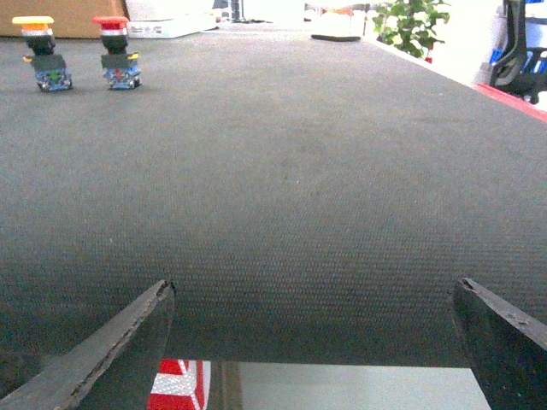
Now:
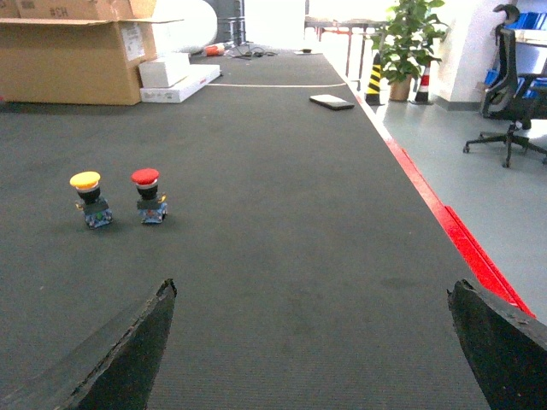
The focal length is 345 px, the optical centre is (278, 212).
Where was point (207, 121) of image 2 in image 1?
[198, 46]
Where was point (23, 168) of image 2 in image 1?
out of view
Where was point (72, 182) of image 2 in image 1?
[13, 19]
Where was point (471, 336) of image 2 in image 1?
on the gripper
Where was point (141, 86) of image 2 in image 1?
[127, 20]
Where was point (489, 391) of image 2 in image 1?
on the gripper
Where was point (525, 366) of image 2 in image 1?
on the gripper
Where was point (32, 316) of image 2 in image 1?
out of view
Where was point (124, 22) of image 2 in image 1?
out of view
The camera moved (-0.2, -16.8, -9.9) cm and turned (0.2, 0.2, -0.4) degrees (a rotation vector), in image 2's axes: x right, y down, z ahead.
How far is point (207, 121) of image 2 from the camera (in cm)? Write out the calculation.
In image 1: (198, 46)
Lens distortion: small
With the camera's turn undone = (198, 46) rotated by (-0.2, -0.2, 0.4) degrees = (198, 47)
Disparity in y = 47 - 121 = -74 px
Pixels from centre = 47 - 212 = -165 px
Depth = (focal length × move down - pixels from centre × move ahead) / disparity = (345 × (-16.8) - (-165) × (-9.9)) / (-74) = (-5796 - 1633.5) / (-74) = -7429.5 / (-74) = 100.4 cm
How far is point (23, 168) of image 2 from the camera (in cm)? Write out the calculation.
In image 1: out of view, so can't triangulate
Depth by eye ≈ 70.6 cm
